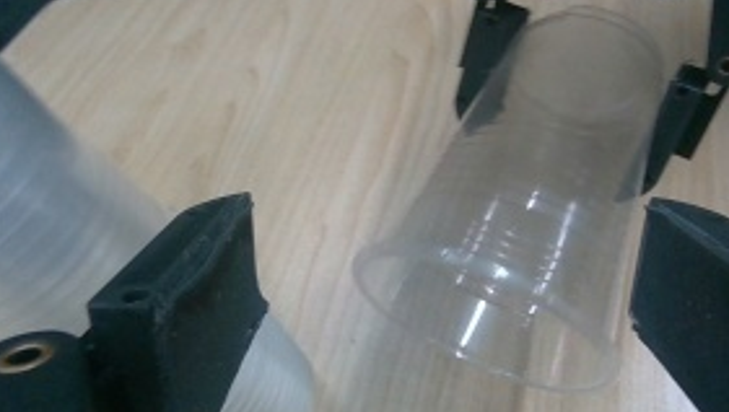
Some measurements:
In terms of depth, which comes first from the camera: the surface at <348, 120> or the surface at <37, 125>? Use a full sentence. Looking at the surface at <348, 120> and the surface at <37, 125>, what sits nearer the lens is the surface at <37, 125>.
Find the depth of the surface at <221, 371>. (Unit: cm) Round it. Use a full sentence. In this image, the depth of the surface at <221, 371> is roughly 9 centimetres.
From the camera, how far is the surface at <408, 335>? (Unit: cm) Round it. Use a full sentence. From where the picture was taken, the surface at <408, 335> is about 23 centimetres away.
